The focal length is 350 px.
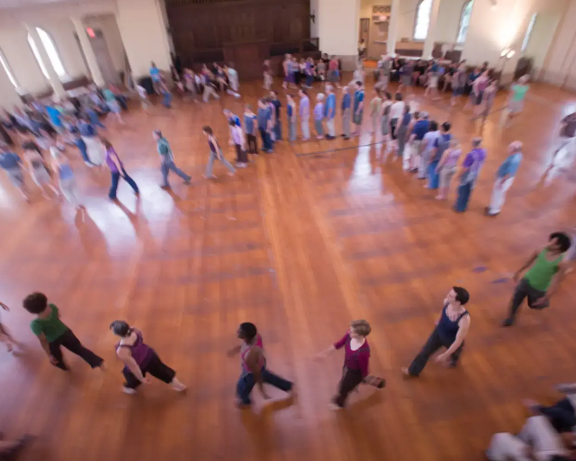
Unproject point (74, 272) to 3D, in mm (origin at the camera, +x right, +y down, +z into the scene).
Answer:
(-3529, 688, 5848)

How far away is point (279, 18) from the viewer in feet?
49.8

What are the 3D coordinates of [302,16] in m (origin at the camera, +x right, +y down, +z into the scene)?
(0.65, -9.32, 15.35)

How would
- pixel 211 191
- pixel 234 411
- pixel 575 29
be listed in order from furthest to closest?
1. pixel 575 29
2. pixel 211 191
3. pixel 234 411

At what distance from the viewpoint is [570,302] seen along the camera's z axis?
187 inches

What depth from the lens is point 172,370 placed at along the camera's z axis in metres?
3.81

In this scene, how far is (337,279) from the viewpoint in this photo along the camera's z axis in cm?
532

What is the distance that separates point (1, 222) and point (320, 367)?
23.7 ft

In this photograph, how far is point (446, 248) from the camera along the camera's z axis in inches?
228

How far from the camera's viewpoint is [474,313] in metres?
4.69

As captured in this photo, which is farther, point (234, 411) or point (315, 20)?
point (315, 20)

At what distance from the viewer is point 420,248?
5810mm

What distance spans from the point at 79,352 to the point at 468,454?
422 cm

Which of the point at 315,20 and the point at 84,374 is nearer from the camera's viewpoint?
the point at 84,374

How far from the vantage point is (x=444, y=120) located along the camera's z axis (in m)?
10.3

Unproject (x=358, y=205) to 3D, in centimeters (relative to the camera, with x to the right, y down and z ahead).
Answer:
(139, -48, 690)

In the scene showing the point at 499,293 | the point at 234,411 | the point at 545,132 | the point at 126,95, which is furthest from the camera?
the point at 126,95

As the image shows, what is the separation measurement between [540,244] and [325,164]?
14.9 feet

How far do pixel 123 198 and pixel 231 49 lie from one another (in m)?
10.2

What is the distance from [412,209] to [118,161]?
587cm

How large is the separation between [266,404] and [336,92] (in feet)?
38.6

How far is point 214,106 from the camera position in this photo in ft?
42.2

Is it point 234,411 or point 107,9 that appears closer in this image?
point 234,411
